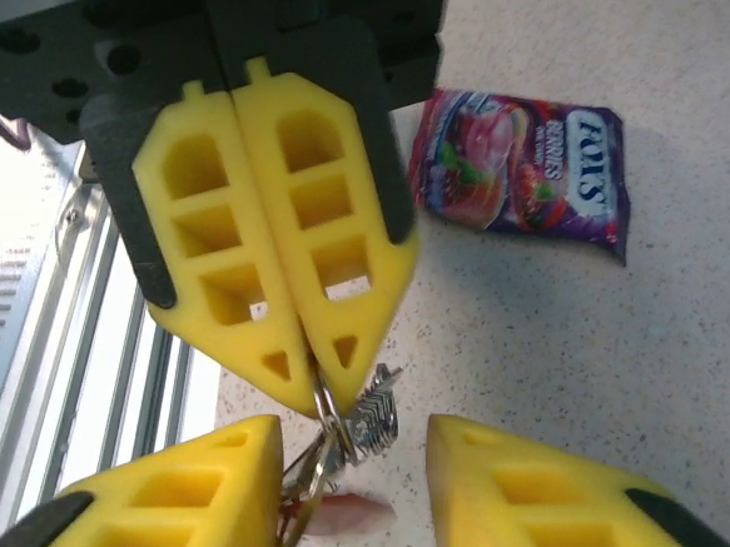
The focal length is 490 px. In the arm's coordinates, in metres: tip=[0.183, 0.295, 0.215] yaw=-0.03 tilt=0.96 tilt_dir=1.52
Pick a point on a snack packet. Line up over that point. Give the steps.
Snack packet: pixel (500, 164)
Spot straight below the gripper: (354, 440)
Offset right in the picture ≈ 0.112 m
Offset up in the picture ≈ 0.211 m
Picture right, in the arm's axes = (cos(yaw), sin(yaw)) = (cos(-0.03), sin(-0.03)) = (1.000, -0.030)
Picture up, in the arm's axes = (-sin(yaw), cos(yaw)) = (0.030, 1.000)
Move = offset right × picture right + offset up × picture up = 0.112 × (1.000, -0.030) + 0.211 × (0.030, 1.000) = (0.118, 0.208) m
Goal = tip + move = (0.183, 0.295) + (0.118, 0.208) = (0.301, 0.503) m
Distance to move = √(0.118² + 0.208²) = 0.239 m
Already lined up (within 0.02 m)? 0.239 ≥ 0.02, so no
